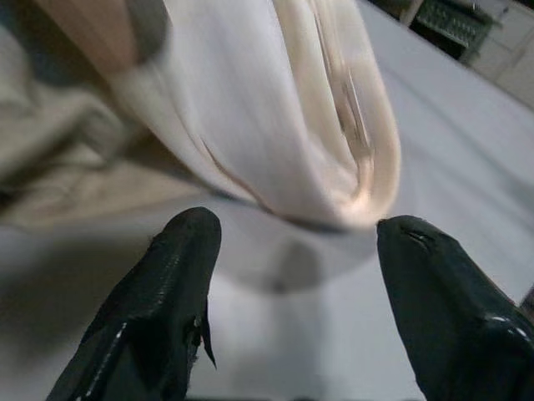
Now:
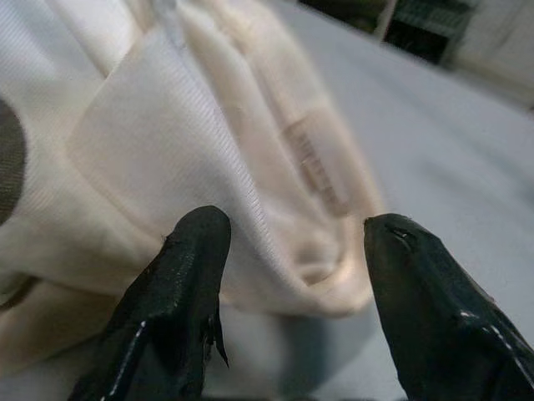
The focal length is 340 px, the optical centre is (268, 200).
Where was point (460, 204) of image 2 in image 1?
[470, 173]
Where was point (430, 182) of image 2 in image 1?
[446, 151]
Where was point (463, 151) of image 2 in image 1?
[476, 133]
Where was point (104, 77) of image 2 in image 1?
out of view
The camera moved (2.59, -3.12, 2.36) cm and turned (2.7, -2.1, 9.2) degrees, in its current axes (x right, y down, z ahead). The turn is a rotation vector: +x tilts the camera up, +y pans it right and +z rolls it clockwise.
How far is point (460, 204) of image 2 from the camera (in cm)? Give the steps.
Match in image 1: (470, 173)
Lens distortion: small
With the camera's turn undone = (470, 173) rotated by (-2.7, 2.1, -9.2) degrees = (480, 155)
Parallax in y = 155 - 204 = -49 px
Pixels from centre = 155 - 200 = -45 px
Depth = (focal length × move down - pixels from centre × move ahead) / parallax = (340 × (-3.12) - (-45) × 2.36) / (-49) = (-1060.8 - (-106.2)) / (-49) = -954.6 / (-49) = 19.5 cm
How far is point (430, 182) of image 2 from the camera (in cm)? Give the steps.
Match in image 1: (446, 151)
Lens distortion: small
With the camera's turn undone = (446, 151) rotated by (-2.7, 2.1, -9.2) degrees = (452, 137)
Parallax in y = 137 - 182 = -45 px
Pixels from centre = 137 - 200 = -63 px
Depth = (focal length × move down - pixels from centre × move ahead) / parallax = (340 × (-3.12) - (-63) × 2.36) / (-45) = (-1060.8 - (-148.68)) / (-45) = -912.12 / (-45) = 20.3 cm
